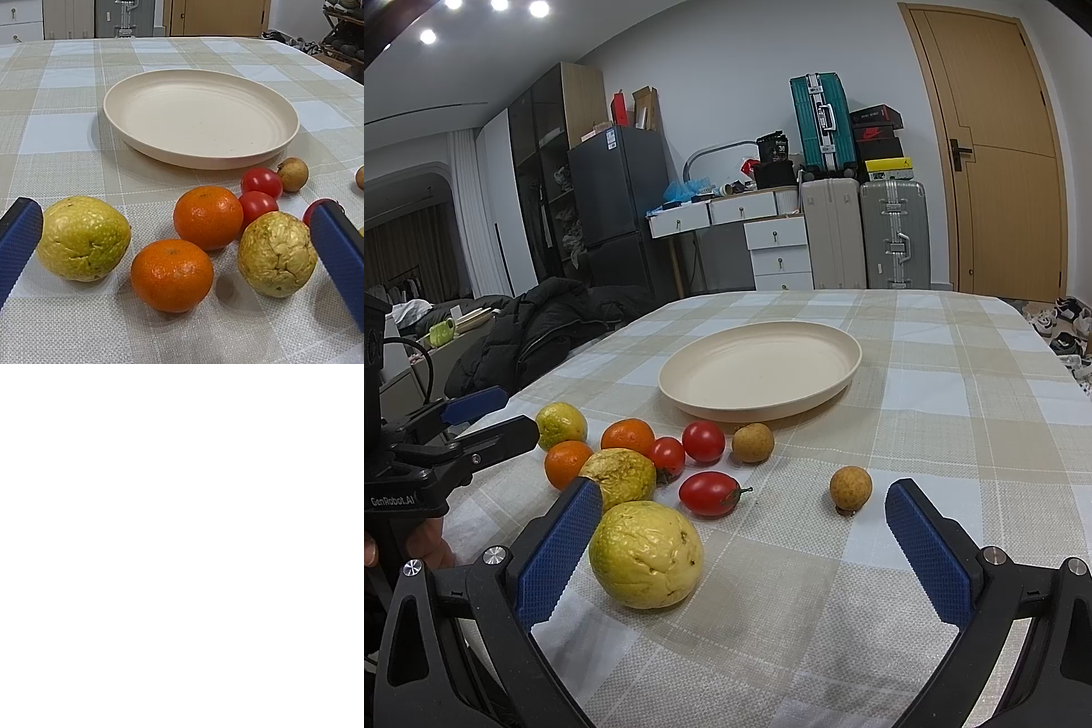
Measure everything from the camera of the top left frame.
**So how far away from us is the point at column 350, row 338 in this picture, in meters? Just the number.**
0.186

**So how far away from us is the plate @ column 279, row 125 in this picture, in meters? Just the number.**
0.392

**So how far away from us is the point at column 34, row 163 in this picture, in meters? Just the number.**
0.316

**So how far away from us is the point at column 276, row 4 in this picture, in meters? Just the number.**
3.321

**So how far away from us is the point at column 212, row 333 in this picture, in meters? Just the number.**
0.194

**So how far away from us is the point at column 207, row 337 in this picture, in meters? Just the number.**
0.192

